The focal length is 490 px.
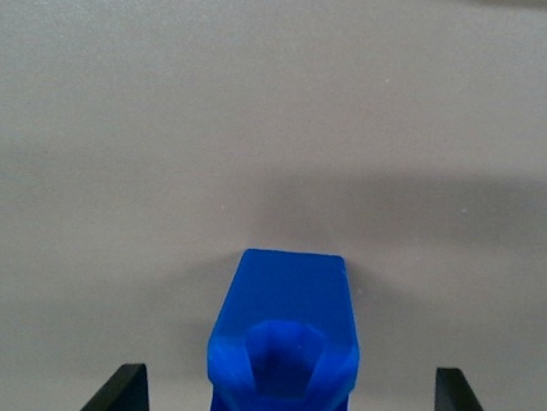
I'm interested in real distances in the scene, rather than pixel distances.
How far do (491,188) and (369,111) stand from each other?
64 millimetres

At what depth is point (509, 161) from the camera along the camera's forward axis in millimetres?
203

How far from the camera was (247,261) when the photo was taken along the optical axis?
0.21 m

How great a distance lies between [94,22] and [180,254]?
10.1 centimetres

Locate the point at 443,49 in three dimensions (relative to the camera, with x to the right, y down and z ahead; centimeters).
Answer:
(6.9, -6.4, 19.4)

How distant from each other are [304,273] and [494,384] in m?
0.12

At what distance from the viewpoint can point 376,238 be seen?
8.51 inches

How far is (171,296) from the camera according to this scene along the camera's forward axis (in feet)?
0.75

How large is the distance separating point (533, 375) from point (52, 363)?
23.0 cm

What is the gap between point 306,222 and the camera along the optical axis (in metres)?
0.22

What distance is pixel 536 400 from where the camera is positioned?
0.758 ft

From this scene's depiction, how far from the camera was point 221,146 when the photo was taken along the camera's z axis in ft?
0.69

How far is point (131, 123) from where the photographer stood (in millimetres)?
211

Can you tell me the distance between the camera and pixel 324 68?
19.9 cm

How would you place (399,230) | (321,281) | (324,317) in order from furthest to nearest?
(399,230) → (321,281) → (324,317)

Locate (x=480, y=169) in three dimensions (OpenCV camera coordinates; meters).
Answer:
(0.090, -0.016, 0.205)

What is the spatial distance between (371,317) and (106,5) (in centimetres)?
17.4

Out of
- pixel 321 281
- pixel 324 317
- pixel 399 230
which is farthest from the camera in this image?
pixel 399 230

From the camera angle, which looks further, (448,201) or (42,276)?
(42,276)

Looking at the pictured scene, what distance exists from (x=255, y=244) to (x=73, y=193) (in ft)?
0.26

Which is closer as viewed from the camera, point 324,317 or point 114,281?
point 324,317

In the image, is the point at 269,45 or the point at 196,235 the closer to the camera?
the point at 269,45

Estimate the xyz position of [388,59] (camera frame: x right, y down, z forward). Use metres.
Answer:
(0.047, -0.060, 0.196)
